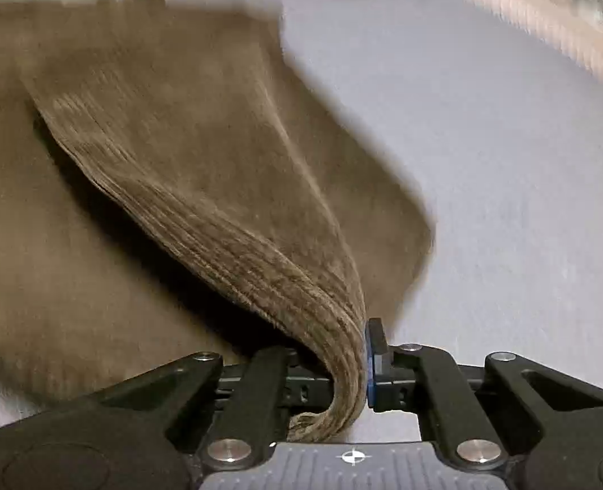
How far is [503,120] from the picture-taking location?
56.8cm

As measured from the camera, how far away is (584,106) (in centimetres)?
75.7

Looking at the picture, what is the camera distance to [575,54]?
1.06 meters

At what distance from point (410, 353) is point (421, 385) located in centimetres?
1.4

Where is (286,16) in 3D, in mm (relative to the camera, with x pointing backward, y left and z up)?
(-593, 32, 354)

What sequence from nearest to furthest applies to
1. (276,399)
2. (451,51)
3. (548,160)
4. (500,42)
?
(276,399), (548,160), (451,51), (500,42)

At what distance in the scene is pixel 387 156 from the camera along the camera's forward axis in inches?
16.90

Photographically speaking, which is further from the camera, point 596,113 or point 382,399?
point 596,113

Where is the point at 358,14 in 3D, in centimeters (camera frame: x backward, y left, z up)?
(-67.9, -9.3, 41.5)

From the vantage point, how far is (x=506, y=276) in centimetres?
36.3

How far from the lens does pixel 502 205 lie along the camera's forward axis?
0.43 metres

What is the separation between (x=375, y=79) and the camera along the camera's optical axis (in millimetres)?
530

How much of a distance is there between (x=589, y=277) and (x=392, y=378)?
42.8 centimetres

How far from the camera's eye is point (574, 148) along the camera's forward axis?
59.5cm

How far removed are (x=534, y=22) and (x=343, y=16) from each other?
872mm

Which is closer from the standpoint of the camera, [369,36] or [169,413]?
[169,413]

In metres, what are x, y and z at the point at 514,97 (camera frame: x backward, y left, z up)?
(-0.644, -0.369, 0.261)

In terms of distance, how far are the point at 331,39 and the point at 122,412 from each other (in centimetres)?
61.2

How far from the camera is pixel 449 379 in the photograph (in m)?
0.08

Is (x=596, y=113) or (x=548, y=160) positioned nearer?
(x=548, y=160)

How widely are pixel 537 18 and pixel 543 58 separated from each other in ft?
1.13

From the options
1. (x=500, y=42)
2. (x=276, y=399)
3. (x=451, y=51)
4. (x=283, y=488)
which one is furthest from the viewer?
(x=500, y=42)

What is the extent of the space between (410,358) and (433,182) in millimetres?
357
